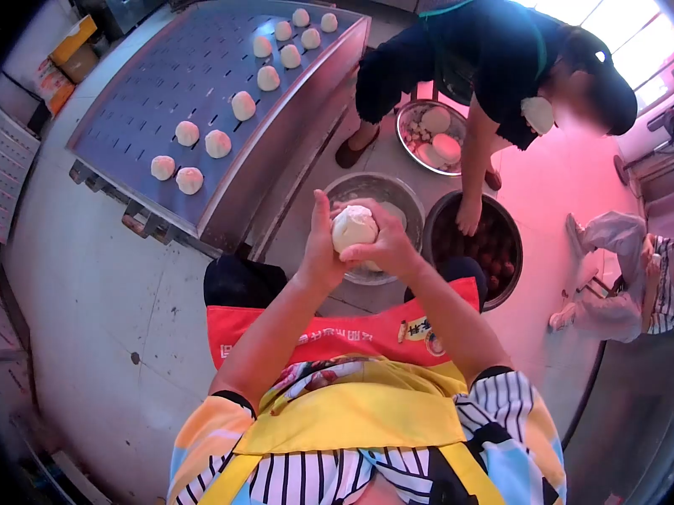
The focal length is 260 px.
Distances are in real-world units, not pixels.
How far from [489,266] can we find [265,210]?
0.800 m

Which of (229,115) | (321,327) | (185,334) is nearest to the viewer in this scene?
(321,327)

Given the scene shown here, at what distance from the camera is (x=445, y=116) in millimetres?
975

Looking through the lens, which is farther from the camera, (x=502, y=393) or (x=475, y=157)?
(x=475, y=157)

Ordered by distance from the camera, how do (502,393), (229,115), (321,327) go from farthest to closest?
(229,115), (321,327), (502,393)

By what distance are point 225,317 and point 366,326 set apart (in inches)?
11.68

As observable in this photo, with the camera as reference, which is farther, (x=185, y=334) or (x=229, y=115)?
(x=185, y=334)

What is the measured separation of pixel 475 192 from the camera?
721mm

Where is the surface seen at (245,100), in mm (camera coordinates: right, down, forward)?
(-239, -390, 555)

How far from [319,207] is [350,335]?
31.8cm

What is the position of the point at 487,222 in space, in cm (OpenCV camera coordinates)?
(59.0, -12.0, 89.7)

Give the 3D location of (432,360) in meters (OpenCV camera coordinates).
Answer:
(0.187, 0.214, 0.458)

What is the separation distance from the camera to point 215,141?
0.525 m

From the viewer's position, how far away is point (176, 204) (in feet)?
1.750

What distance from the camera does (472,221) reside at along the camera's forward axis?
778 mm

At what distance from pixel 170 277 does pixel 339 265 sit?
77.3 centimetres

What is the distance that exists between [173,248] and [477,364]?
994mm

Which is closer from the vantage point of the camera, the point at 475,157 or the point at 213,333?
the point at 213,333

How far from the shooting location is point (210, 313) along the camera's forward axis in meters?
0.444

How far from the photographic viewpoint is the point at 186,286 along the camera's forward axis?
81.9 cm

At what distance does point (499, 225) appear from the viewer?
0.878m

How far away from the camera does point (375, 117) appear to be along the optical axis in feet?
2.382

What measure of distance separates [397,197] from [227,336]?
28.42 inches
